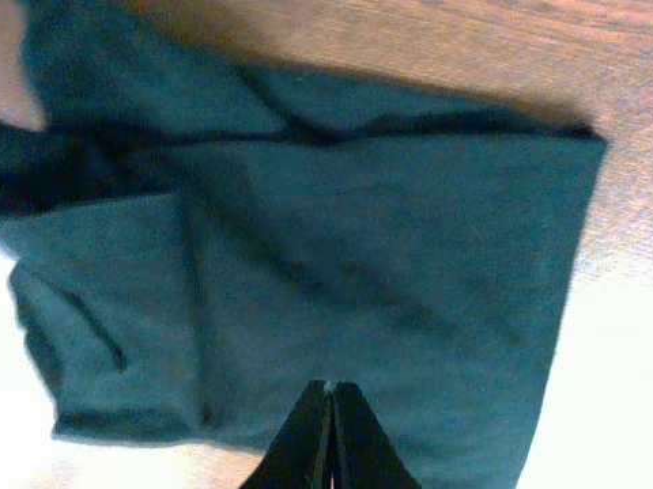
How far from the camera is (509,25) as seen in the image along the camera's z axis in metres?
0.168

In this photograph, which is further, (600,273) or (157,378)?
(157,378)

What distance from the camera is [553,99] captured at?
170 mm

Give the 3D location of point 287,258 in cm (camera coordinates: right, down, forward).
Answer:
(-1.7, 0.6, 19.7)

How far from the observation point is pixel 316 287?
19.5 cm

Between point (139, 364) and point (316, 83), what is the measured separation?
158mm

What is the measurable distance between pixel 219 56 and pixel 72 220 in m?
0.092

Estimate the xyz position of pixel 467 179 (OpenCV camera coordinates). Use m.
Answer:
(0.056, -0.026, 0.174)

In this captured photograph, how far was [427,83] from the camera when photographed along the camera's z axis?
0.588 feet

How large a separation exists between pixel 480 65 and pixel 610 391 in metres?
0.151

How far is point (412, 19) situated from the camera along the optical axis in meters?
0.175

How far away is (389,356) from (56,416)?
20.9cm

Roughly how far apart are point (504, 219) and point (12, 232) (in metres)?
0.195

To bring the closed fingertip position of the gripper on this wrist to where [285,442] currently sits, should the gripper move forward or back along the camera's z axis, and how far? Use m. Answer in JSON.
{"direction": "back", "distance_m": 0.029}

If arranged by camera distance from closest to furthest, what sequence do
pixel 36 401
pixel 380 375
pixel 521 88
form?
pixel 521 88 → pixel 380 375 → pixel 36 401

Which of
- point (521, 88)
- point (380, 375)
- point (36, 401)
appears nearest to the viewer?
point (521, 88)

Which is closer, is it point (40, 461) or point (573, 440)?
point (573, 440)

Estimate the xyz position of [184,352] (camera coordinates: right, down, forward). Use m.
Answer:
(-0.065, 0.050, 0.204)

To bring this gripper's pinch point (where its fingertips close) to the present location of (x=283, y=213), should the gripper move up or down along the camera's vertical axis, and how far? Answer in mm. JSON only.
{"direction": "up", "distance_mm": 48}

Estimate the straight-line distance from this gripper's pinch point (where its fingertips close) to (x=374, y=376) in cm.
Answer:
10.8

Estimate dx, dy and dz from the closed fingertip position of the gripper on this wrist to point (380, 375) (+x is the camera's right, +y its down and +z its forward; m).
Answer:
(0.023, 0.024, 0.102)

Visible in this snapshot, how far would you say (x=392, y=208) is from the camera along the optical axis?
0.611ft

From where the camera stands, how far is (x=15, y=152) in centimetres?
18.5

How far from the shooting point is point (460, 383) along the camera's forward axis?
0.630 ft

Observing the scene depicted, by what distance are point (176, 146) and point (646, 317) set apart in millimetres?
215

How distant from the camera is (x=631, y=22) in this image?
15.9 centimetres
